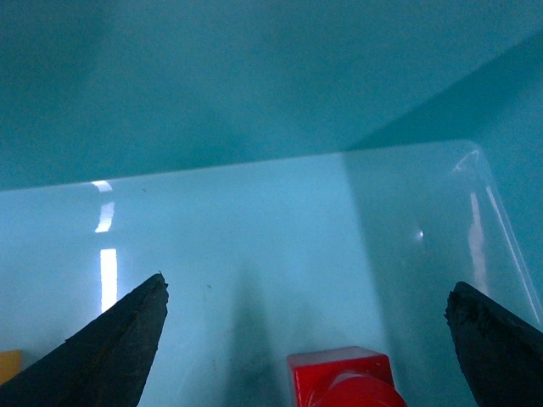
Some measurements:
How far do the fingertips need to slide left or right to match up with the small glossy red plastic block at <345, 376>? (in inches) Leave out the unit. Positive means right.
0.4

